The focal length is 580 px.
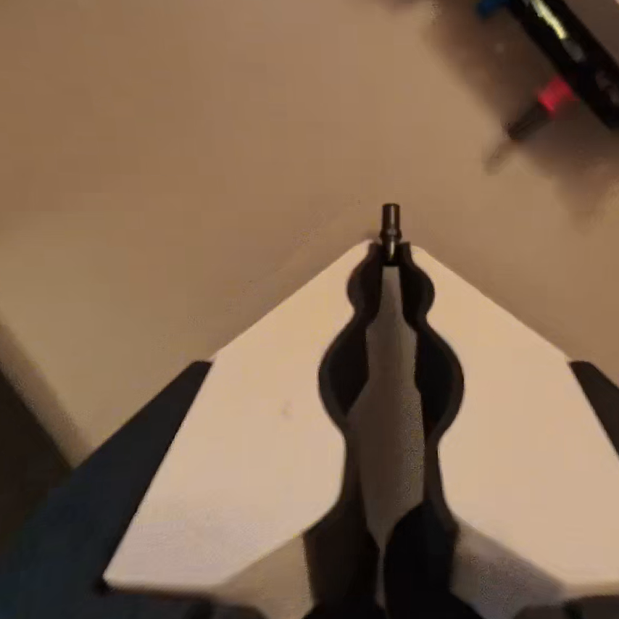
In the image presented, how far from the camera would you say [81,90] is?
170 mm

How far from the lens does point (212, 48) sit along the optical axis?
0.548ft

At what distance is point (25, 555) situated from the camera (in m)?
0.072

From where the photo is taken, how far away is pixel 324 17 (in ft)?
0.541

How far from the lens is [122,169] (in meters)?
0.169

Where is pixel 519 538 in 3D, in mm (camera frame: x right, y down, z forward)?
(25, 27, 65)

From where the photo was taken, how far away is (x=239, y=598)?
65 millimetres

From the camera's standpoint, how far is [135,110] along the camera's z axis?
0.169 metres

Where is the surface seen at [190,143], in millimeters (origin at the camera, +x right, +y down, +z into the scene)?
(-31, -45, 168)

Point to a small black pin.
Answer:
[391,227]

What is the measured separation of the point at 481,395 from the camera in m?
0.086
